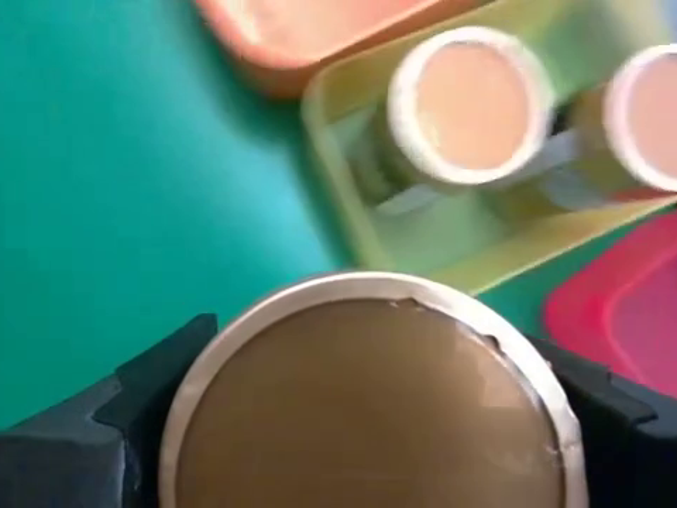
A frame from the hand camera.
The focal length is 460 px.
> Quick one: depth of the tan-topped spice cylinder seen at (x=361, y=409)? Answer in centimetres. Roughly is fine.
7 centimetres.
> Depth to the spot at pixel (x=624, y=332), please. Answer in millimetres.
Maybe 306 millimetres.
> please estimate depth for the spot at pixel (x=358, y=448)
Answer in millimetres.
Roughly 70 millimetres.
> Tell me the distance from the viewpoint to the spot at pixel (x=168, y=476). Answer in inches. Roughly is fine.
It's about 3 inches away.
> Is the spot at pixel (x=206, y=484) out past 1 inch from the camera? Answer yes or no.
yes
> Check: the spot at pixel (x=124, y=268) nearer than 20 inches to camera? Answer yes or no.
yes
